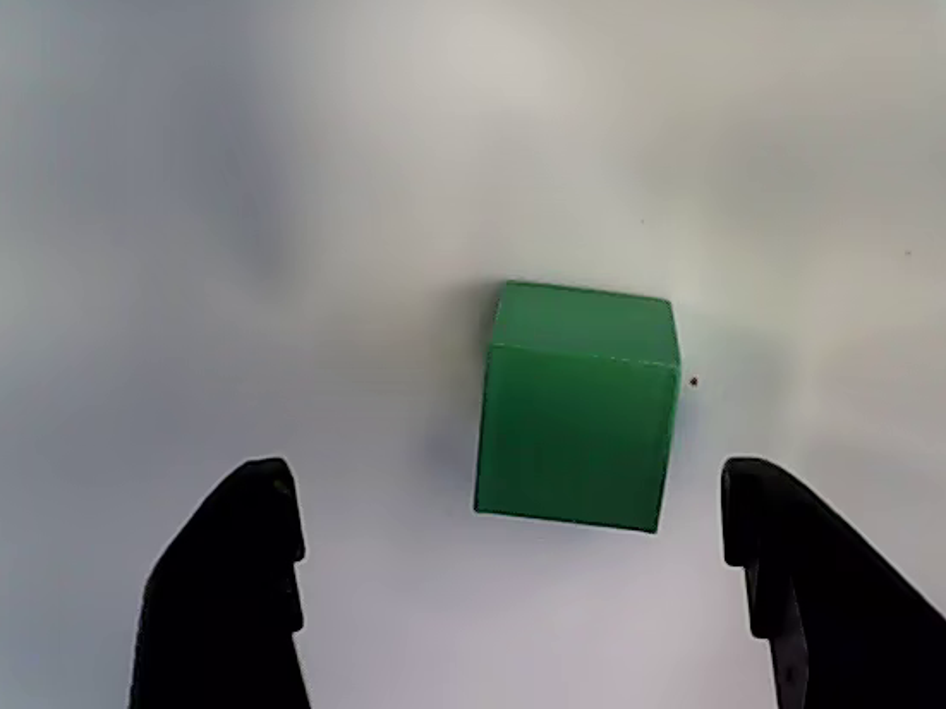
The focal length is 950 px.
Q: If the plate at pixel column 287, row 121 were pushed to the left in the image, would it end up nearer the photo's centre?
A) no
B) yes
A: A
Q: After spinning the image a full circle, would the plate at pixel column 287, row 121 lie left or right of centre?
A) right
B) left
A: B
